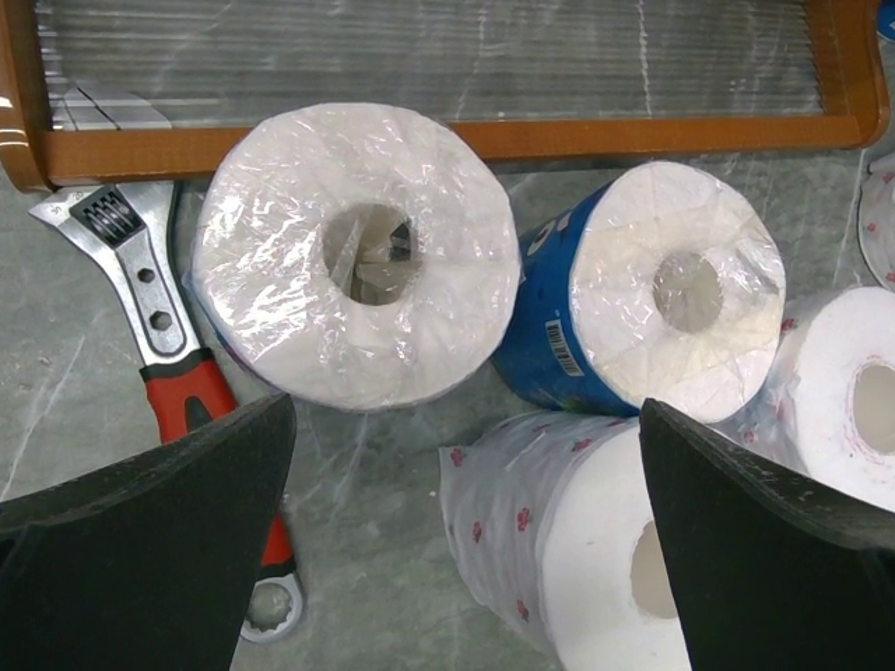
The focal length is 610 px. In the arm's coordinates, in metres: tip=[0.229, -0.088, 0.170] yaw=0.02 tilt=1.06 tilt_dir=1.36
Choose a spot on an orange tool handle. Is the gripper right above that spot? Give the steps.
Orange tool handle: at (188, 392)
Spot straight below the gripper: (407, 410)
Gap right in the picture ~ -0.075 m
Gap up in the picture ~ 0.006 m
Picture right, in the arm's axes = (cos(yaw), sin(yaw)) = (cos(0.02), sin(0.02)) = (1.000, 0.020)
Picture up, in the arm's axes = (-sin(yaw), cos(yaw)) = (-0.020, 1.000)
Move = gap right * picture right + gap up * picture up = -0.075 * (1.000, 0.020) + 0.006 * (-0.020, 1.000) = (-0.075, 0.005) m
Target = tip + move = (0.229, -0.088) + (-0.075, 0.005) = (0.154, -0.083) m
Length of the move = sqrt((-0.075)**2 + 0.005**2) = 0.075 m
Lined up (within 0.02 m)? 0.075 >= 0.02, so no
